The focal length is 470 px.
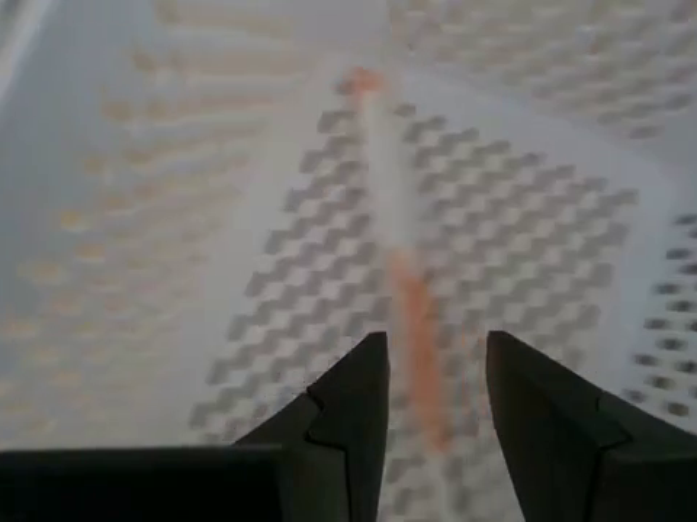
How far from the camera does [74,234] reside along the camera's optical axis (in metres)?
0.157

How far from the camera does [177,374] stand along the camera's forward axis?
147mm

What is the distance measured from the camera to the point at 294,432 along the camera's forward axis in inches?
2.47

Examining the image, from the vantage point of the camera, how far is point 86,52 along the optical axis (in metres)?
0.165

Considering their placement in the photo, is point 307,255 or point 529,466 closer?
point 529,466

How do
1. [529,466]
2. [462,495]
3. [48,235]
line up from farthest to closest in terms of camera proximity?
[48,235] → [462,495] → [529,466]

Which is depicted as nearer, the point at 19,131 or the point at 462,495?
the point at 462,495

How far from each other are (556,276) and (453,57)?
0.076 metres

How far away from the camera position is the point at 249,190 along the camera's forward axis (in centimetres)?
15.2

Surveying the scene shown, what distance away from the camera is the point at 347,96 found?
0.501ft

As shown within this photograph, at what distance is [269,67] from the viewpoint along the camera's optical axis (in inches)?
6.18

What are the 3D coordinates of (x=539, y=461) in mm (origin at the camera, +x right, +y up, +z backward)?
(31, -33, -74)

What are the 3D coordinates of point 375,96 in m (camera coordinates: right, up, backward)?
(0.009, 0.053, -0.152)

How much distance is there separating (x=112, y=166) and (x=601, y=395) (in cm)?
15.5

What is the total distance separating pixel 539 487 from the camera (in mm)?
74

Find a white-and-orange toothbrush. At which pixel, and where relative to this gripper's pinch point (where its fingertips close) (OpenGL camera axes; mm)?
(408, 299), offset (-1, 8, -35)

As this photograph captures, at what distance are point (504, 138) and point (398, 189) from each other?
0.038 metres

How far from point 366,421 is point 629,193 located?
11.8 cm
